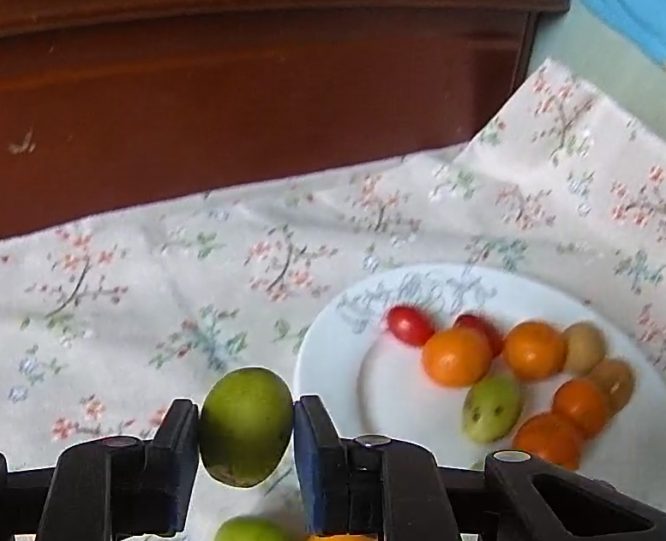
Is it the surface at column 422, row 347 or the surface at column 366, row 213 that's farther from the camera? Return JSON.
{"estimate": "surface at column 366, row 213"}
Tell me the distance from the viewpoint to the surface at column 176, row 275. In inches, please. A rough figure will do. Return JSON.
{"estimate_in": 14}
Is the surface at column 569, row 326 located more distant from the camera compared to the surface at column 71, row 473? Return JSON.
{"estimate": true}
